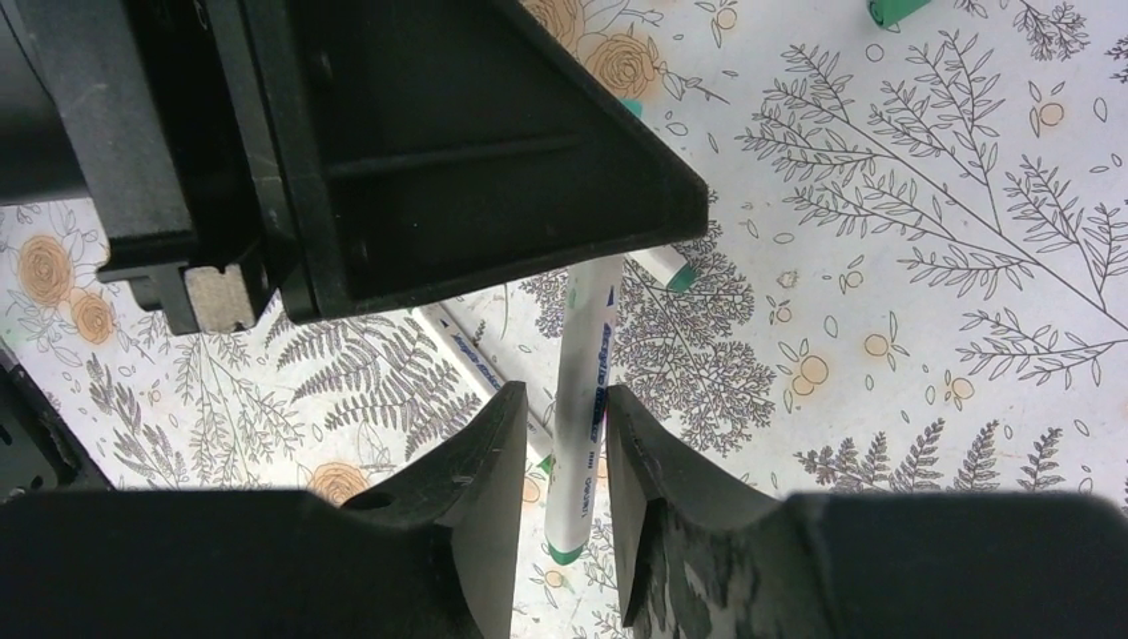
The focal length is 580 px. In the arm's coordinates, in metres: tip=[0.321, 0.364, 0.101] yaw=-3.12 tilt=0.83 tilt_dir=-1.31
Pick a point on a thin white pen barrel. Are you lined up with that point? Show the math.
Thin white pen barrel: pixel (593, 276)
Going straight down, the gripper lands at: (566, 396)
Offset right in the image ≈ 0.010 m
Offset up in the image ≈ 0.031 m
Image right, in the arm's axes = (cos(yaw), sin(yaw)) = (cos(-3.12), sin(-3.12)) = (-1.000, -0.022)
Image up, in the arm's axes = (-sin(yaw), cos(yaw)) = (0.022, -1.000)
Move = offset right × image right + offset up × image up = 0.010 × (-1.000, -0.022) + 0.031 × (0.022, -1.000) = (-0.009, -0.031) m
Target = tip + move = (0.321, 0.364) + (-0.009, -0.031) = (0.312, 0.333) m
Distance to move = √((-0.009)² + (-0.031)²) = 0.032 m
Lined up (within 0.02 m)? 0.032 ≥ 0.02, so no
